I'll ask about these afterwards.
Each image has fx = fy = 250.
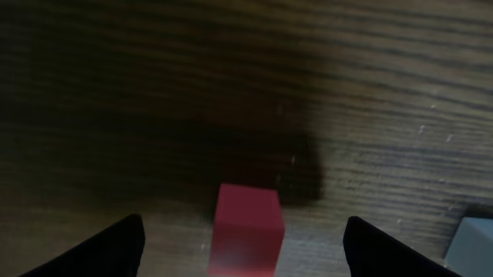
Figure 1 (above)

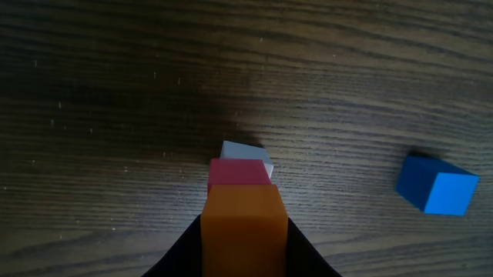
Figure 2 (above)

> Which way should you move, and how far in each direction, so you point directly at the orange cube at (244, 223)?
0.002 meters to the right, 0.017 meters up
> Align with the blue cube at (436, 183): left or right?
right
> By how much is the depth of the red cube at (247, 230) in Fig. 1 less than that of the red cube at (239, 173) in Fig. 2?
0.022 meters
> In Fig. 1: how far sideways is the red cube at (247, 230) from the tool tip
0.002 meters to the right
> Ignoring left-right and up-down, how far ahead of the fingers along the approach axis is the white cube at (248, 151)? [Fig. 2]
0.056 meters
